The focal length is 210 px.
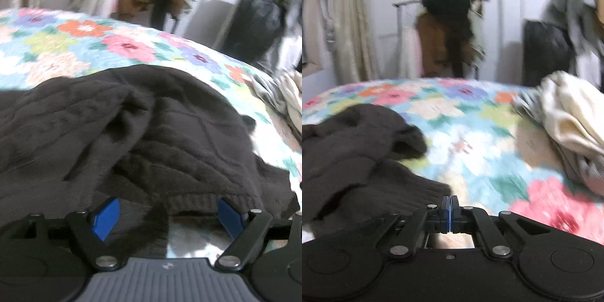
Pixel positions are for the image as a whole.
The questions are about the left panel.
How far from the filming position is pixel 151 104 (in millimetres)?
270

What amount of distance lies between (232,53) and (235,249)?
121.6 cm

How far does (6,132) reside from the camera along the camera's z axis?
0.159 m

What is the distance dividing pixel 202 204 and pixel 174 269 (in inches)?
5.33

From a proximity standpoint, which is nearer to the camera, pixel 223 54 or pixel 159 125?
pixel 159 125

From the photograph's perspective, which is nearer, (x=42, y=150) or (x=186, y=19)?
(x=42, y=150)

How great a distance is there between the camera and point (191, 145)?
21.8 cm

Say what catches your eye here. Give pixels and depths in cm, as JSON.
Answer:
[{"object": "dark brown knit sweater", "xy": [80, 136], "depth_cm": 20.9}, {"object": "flowered quilt", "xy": [52, 48], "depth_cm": 40.4}, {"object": "ribbed hem", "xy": [192, 203], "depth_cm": 18.5}]

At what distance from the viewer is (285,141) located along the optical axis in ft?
1.433

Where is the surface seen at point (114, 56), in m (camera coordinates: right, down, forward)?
(-0.086, -0.214, 0.439)

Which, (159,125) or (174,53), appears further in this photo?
(174,53)

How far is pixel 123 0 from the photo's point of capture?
81.4cm

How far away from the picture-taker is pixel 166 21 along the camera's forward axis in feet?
3.055

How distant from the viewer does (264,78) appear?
0.604 meters

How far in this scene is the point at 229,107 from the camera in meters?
0.277

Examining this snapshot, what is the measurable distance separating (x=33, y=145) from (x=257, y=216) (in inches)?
7.28

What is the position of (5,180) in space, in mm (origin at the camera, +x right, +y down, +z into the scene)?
(-129, 25, 150)

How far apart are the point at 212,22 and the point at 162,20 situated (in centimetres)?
47.9
